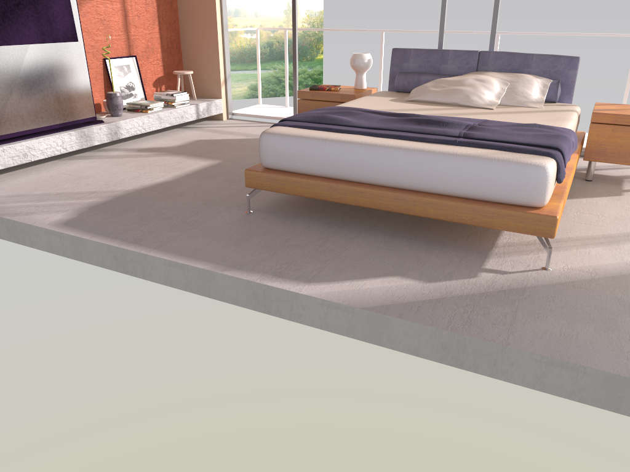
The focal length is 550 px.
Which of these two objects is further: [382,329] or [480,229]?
[480,229]

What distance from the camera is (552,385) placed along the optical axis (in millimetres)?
2244

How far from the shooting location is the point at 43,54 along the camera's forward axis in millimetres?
4737

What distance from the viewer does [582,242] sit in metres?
3.30

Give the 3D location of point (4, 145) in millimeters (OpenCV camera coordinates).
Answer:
(-2531, -735, 4450)

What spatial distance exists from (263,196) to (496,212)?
1797mm

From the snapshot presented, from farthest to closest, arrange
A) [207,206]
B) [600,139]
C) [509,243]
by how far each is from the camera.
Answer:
1. [600,139]
2. [207,206]
3. [509,243]

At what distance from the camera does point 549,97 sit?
4616 mm

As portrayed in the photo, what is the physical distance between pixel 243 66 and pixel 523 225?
2224 centimetres

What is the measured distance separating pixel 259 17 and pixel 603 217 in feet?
71.6

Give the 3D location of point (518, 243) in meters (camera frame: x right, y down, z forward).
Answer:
(1.23, 0.05, 3.28)

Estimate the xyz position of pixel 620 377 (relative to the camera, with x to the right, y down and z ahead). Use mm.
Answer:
(1176, 546, 2101)

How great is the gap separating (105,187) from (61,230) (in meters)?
0.90

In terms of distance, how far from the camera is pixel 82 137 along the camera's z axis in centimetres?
509

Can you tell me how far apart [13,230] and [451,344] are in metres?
2.98

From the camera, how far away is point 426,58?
17.0 feet

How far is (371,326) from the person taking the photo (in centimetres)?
257

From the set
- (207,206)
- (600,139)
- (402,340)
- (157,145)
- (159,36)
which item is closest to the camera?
(402,340)

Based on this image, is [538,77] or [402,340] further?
[538,77]

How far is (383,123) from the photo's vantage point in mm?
3658

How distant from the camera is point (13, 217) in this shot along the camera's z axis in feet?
12.1

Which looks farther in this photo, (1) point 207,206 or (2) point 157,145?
(2) point 157,145

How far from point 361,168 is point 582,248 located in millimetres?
1383
